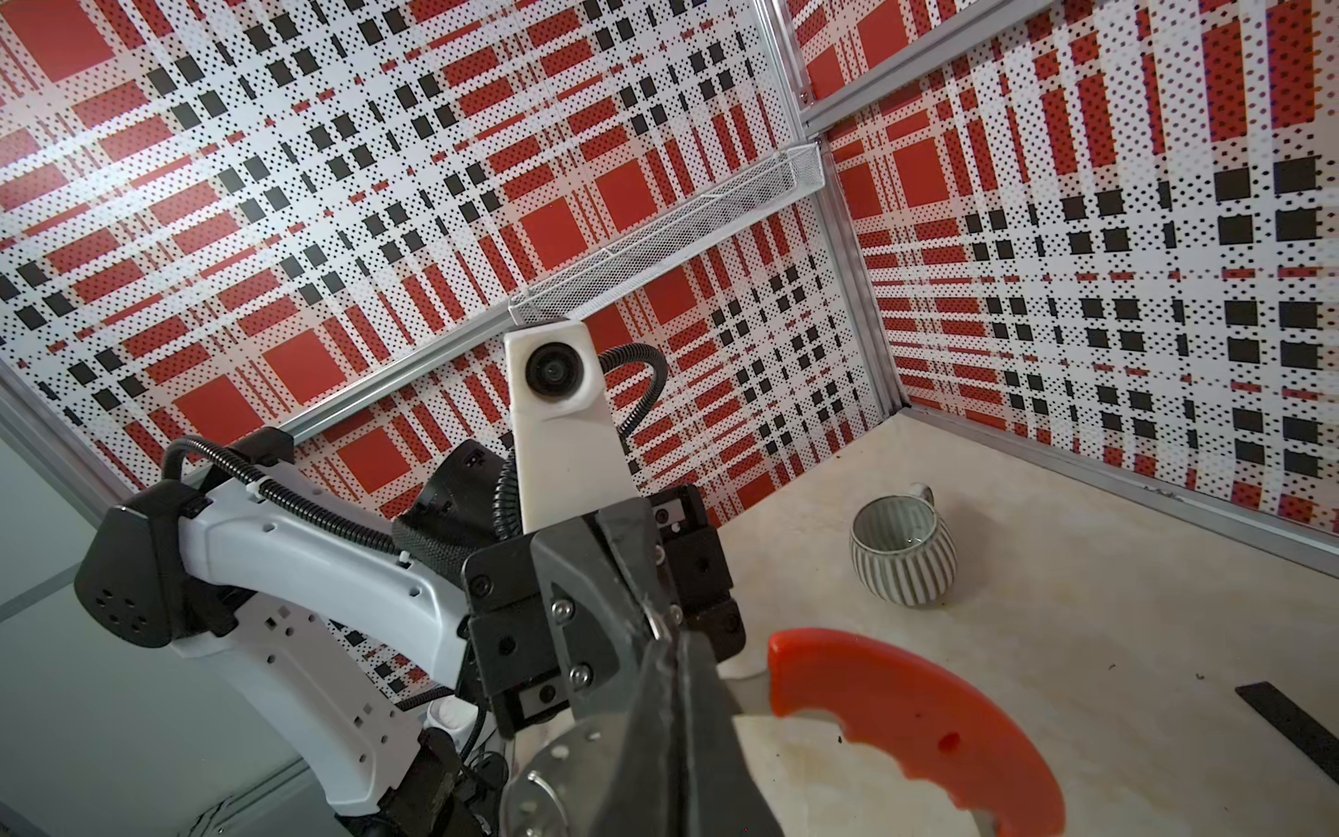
Edge to edge, the striped grey cup seen at (904, 553) spans 0.095 m.
The camera's distance to the striped grey cup seen at (904, 553) comes out to 0.450 m.
